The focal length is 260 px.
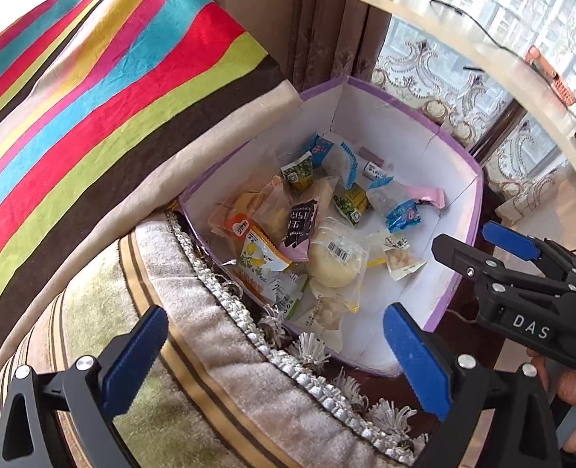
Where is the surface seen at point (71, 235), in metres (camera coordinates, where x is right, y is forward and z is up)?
(-0.178, 0.163, -0.002)

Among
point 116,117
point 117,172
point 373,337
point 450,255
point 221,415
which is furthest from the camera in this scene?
point 373,337

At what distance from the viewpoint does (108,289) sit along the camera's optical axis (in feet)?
0.41

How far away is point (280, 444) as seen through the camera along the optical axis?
84 millimetres

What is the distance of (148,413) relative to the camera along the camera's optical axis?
0.266 feet

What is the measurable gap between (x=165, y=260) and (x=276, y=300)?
0.15 meters

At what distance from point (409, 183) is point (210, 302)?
0.37 metres

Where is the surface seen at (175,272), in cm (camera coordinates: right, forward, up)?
(-6.8, 14.8, -2.4)

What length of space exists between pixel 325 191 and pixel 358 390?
24.3 centimetres

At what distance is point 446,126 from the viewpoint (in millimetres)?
883

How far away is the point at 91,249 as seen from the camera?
0.529 ft

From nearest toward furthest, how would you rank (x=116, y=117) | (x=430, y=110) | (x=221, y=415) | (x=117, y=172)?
(x=221, y=415)
(x=117, y=172)
(x=116, y=117)
(x=430, y=110)

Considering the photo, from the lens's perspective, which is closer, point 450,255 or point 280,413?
point 280,413

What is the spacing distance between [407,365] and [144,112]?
29.8 cm

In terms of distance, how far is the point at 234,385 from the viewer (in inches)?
3.95

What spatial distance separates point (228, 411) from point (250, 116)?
23.2 centimetres

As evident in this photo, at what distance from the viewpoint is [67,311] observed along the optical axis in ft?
0.37

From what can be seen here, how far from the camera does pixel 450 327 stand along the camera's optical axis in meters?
0.67

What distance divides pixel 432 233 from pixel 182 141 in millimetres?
356

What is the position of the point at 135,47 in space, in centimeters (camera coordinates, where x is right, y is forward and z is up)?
(-20.4, 24.4, 25.6)

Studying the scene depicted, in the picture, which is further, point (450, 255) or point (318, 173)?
point (318, 173)

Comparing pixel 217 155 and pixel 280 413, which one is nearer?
pixel 280 413

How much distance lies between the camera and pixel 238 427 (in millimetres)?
87
